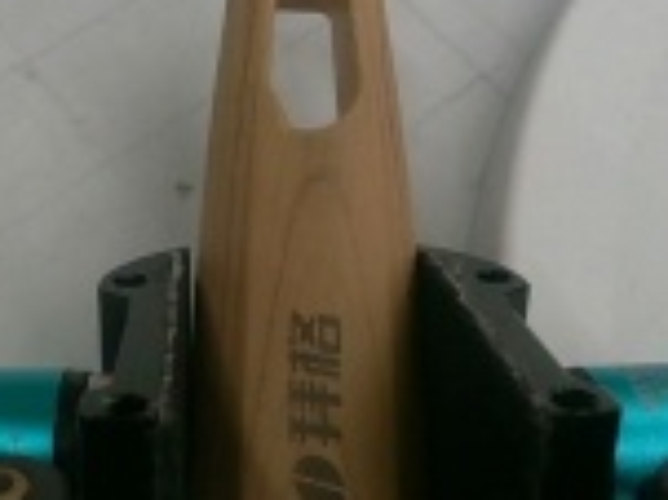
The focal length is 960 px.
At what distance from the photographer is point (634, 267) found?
113 mm

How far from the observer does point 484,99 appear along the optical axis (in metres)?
0.135

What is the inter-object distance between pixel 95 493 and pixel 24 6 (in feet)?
0.286

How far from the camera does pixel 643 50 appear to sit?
0.127 metres

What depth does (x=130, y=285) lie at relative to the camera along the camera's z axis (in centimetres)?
8.7

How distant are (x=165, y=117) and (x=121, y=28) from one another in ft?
0.052

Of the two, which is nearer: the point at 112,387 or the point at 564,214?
the point at 112,387

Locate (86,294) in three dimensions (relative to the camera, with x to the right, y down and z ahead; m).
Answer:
(-0.030, 0.005, 0.115)

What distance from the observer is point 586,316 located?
11.0 centimetres

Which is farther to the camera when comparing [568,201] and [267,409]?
[568,201]

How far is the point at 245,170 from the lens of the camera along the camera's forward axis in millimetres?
92

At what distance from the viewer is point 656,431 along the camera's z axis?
3.16 inches

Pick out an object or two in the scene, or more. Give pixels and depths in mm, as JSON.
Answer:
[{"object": "wooden handle", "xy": [298, 382], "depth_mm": 83}]

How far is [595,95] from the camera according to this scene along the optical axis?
4.84 inches

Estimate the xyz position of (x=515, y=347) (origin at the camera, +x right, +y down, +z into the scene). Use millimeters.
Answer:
(14, 8, 77)

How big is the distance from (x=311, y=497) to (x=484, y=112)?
0.071 metres

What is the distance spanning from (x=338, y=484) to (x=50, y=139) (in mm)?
67

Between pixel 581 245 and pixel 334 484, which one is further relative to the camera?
pixel 581 245
